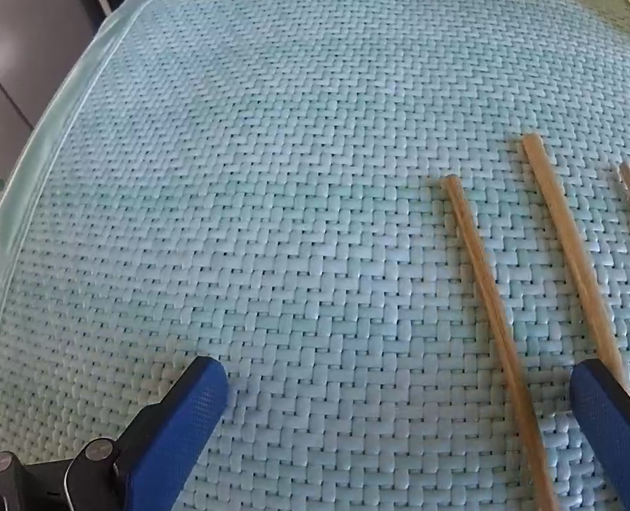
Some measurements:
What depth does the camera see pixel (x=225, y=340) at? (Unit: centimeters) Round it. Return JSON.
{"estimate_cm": 12}
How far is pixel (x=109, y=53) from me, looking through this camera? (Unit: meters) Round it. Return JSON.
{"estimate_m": 0.22}
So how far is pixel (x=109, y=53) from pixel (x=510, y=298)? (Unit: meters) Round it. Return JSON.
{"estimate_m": 0.26}
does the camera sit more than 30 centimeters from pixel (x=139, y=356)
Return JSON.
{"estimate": false}
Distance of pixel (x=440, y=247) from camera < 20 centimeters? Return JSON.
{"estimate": true}
